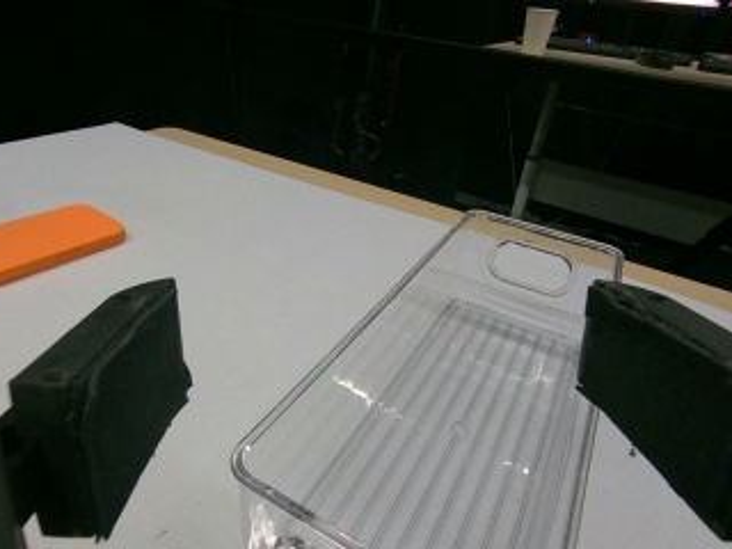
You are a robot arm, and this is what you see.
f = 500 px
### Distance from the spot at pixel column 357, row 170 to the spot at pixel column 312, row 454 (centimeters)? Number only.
194.5

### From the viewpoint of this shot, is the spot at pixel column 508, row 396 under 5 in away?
No.

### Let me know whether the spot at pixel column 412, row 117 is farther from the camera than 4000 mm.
No.

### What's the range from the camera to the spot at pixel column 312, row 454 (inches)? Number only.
8.4

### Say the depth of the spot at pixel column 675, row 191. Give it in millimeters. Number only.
1574

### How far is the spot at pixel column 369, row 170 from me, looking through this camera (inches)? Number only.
84.4

